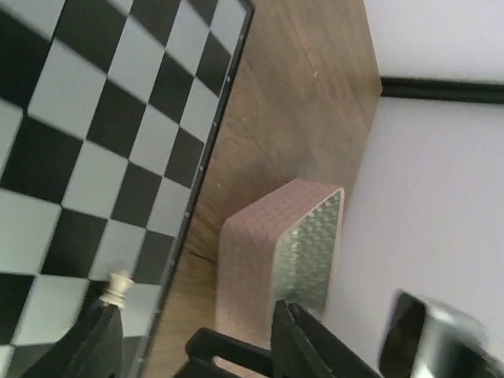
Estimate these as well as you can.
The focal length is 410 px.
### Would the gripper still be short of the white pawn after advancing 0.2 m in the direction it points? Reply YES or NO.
NO

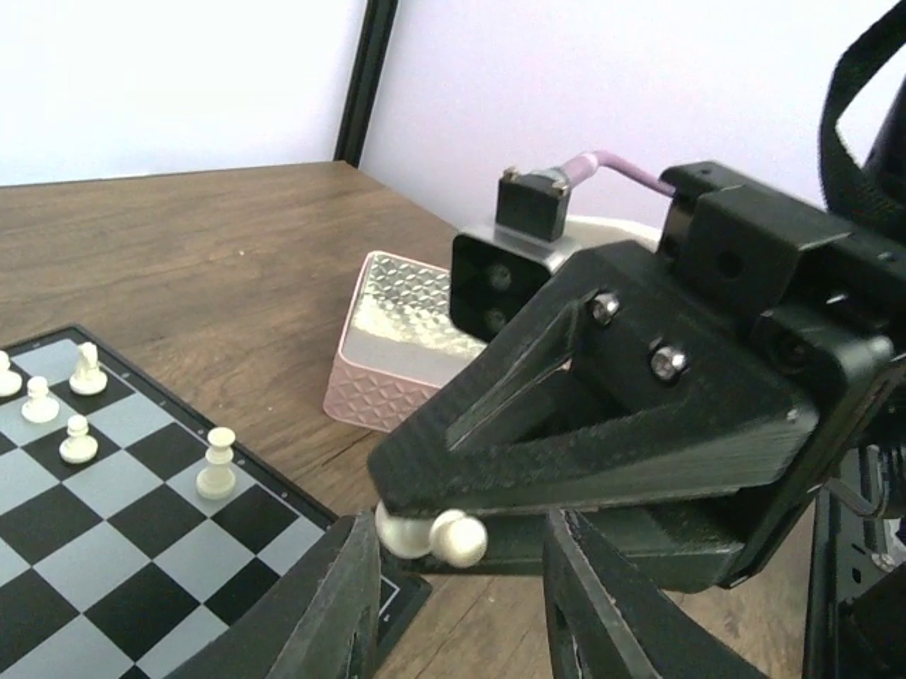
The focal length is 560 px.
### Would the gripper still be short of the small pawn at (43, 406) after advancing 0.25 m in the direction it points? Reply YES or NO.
NO

